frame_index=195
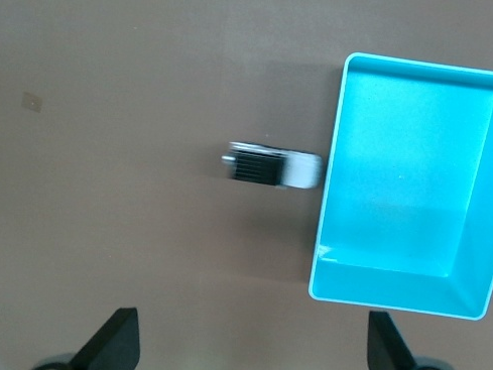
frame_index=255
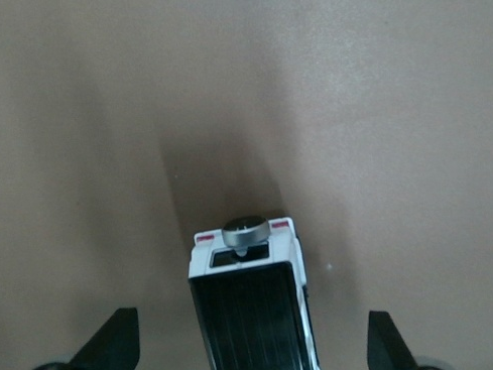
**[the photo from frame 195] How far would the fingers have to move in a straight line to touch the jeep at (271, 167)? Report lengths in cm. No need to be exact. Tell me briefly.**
Looks like 38 cm.

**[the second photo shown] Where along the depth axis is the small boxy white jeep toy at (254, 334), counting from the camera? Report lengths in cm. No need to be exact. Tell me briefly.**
16 cm or so.

